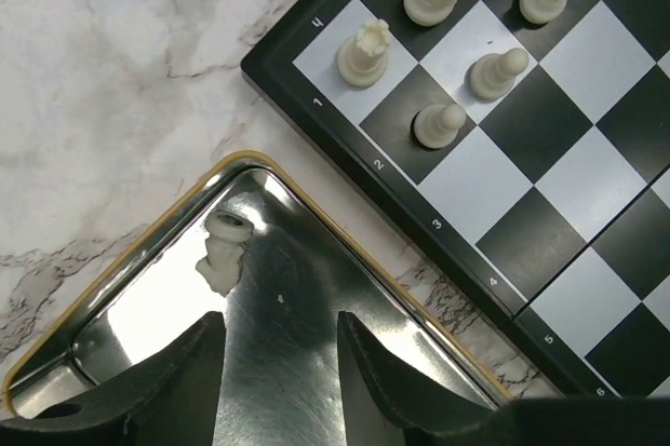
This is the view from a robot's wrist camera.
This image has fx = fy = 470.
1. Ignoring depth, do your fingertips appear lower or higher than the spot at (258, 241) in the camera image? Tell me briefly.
In the camera image, the fingertips appear lower than the spot at (258, 241).
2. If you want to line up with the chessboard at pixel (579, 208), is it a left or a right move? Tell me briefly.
It's right for the chessboard.
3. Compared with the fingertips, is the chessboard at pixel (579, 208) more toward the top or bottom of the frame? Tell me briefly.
The chessboard at pixel (579, 208) is nearer the top of the frame than the fingertips.
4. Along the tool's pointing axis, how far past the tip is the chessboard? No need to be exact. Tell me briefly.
Something like 2 inches.
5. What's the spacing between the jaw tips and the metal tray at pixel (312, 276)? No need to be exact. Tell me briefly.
It measures 2 inches.
